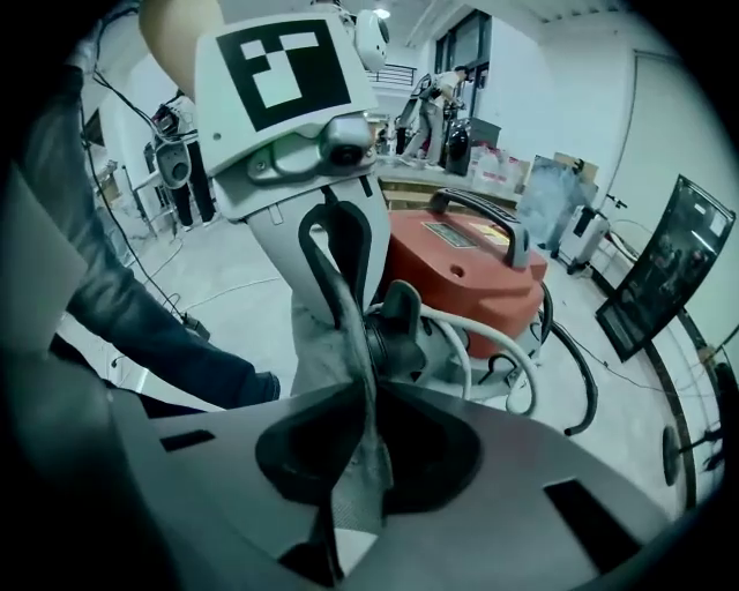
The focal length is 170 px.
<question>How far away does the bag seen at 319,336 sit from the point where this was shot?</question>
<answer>In camera coordinates, the bag seen at 319,336 has a depth of 0.135 m.</answer>
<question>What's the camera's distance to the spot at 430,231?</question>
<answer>Looking through the camera, the spot at 430,231 is about 0.174 m away.</answer>
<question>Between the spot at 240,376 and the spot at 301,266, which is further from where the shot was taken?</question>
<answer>Between the spot at 240,376 and the spot at 301,266, the one that lies farther from the camera is the spot at 240,376.</answer>
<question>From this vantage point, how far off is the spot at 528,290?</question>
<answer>The camera is separated from the spot at 528,290 by 0.131 m.</answer>
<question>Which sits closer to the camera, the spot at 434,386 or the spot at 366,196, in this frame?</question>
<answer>Between the spot at 434,386 and the spot at 366,196, the one closer to the camera is the spot at 366,196.</answer>
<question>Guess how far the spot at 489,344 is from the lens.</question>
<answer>The spot at 489,344 lies at roughly 0.140 m from the camera.</answer>
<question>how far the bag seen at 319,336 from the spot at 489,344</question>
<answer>The distance from the bag seen at 319,336 to the spot at 489,344 is 0.151 m.</answer>
